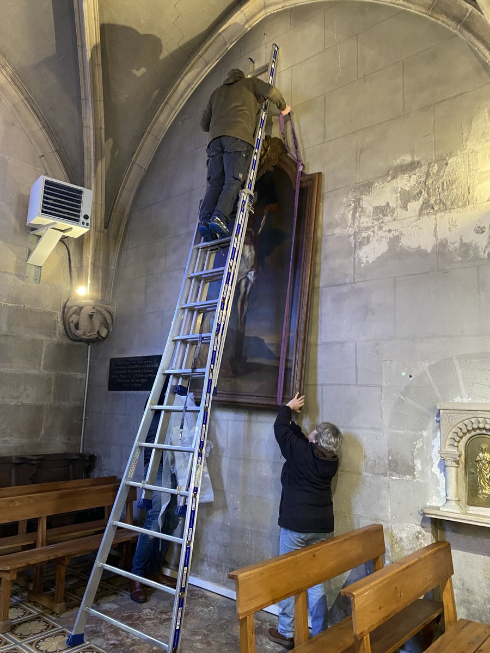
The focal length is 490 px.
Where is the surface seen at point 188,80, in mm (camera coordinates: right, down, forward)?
(-576, -2489, 4957)

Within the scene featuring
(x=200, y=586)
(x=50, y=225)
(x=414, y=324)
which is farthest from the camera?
(x=50, y=225)

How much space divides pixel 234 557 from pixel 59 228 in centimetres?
339

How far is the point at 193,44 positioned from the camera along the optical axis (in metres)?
4.87

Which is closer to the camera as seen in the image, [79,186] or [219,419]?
[219,419]

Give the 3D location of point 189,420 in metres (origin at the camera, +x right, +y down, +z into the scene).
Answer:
(-0.44, 0.75, 3.87)

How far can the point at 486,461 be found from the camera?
271cm

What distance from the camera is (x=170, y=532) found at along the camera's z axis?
414cm

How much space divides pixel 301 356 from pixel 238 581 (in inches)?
69.3

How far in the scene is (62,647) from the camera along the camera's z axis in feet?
9.34

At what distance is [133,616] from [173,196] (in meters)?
3.63

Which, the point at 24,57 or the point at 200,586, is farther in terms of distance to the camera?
the point at 24,57

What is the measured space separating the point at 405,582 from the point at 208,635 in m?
1.50

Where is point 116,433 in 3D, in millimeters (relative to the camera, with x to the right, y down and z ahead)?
(-1292, 1078, 4934)

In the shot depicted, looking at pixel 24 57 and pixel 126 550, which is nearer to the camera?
pixel 126 550

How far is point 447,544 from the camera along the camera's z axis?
8.75 ft

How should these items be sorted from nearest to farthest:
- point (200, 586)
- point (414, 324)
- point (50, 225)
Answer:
point (414, 324)
point (200, 586)
point (50, 225)

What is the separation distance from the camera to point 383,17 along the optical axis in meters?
3.66

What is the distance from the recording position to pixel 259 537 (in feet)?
11.7

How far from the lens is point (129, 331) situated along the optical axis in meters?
5.05

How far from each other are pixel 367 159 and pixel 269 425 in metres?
2.07

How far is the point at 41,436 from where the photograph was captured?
4.95 metres

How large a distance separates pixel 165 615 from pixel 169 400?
1452 mm
